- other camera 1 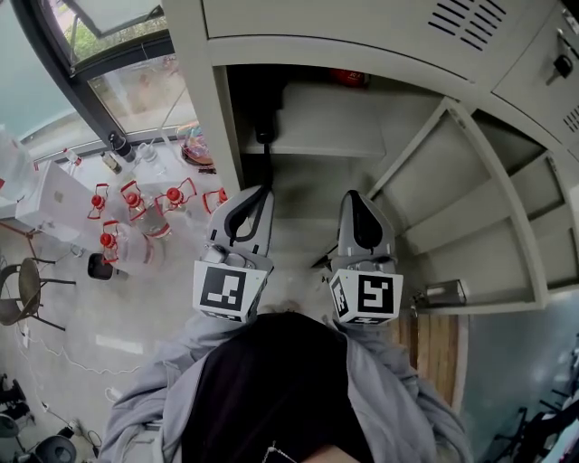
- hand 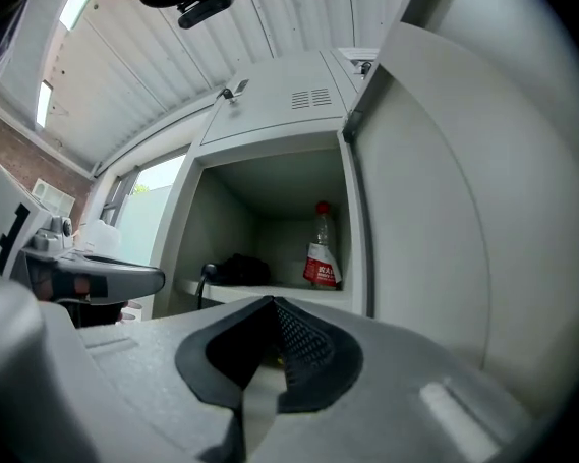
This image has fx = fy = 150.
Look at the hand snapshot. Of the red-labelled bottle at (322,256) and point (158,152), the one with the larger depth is point (158,152).
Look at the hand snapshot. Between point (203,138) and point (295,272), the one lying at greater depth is point (295,272).
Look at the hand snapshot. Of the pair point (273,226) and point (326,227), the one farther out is point (273,226).
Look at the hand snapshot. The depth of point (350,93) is 7.9in.
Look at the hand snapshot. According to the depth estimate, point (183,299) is 8.4in from the camera.
